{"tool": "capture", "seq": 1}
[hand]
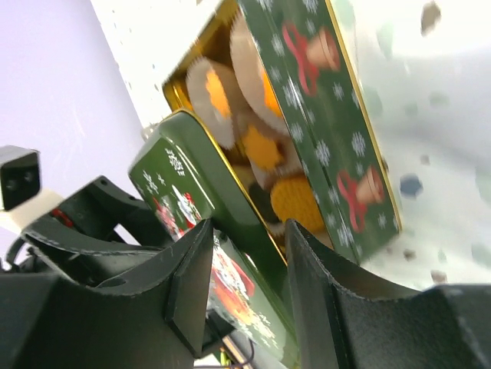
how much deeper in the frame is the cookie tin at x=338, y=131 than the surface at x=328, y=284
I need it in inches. 3.7 inches.
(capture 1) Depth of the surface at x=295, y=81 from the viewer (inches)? 5.9 inches.
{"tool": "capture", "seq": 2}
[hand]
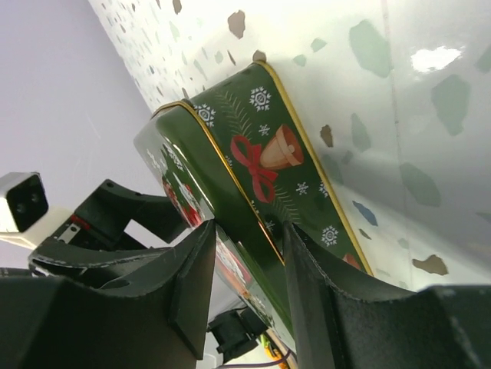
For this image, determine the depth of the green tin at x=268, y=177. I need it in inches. 5.6 inches.
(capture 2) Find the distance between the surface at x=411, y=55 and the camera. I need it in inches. 3.2 inches.
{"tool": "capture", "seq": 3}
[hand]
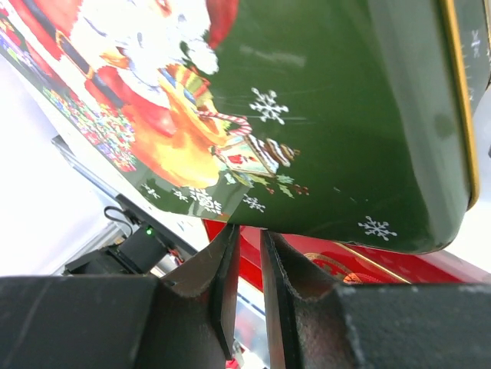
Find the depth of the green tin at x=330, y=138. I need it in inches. 3.0 inches.
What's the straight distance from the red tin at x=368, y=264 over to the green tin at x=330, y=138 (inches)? 5.2 inches.
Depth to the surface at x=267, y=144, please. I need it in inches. 3.5 inches.
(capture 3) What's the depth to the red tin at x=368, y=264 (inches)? 7.3 inches.
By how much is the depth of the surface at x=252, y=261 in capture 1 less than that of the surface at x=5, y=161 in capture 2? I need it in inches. 17.0 inches.
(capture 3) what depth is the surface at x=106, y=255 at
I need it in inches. 17.1 inches.
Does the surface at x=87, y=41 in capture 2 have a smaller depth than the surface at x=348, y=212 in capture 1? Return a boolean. False
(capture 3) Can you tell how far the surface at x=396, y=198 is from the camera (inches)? 3.2 inches.
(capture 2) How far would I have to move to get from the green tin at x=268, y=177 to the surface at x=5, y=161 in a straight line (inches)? 25.4 inches.
